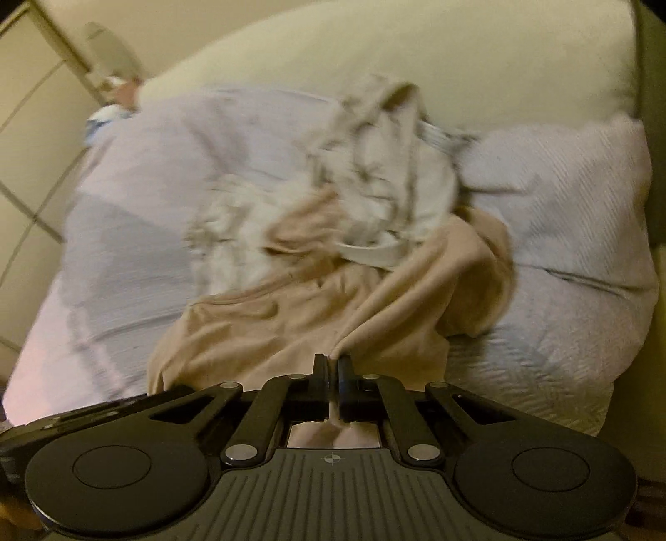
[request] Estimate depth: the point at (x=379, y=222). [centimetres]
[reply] 30.2 cm
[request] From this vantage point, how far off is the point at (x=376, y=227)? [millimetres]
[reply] 302 mm
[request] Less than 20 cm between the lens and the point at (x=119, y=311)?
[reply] nope
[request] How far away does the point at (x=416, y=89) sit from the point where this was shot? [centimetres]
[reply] 29.3 cm
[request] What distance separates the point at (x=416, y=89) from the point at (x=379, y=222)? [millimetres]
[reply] 173 mm
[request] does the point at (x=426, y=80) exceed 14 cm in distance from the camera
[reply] yep
